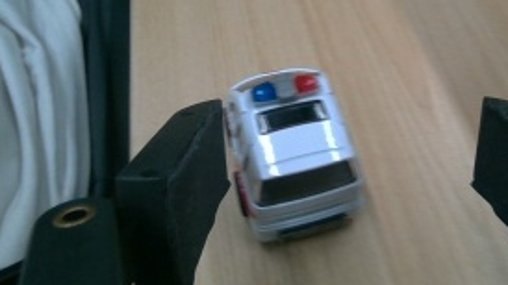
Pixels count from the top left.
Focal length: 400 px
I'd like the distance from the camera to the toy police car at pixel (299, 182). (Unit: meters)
The distance from the camera to the toy police car at pixel (299, 182) is 0.115 meters.

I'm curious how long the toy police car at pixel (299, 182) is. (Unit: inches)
The maximum extent of the toy police car at pixel (299, 182) is roughly 2.1 inches.

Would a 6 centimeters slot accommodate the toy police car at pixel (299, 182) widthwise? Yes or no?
yes

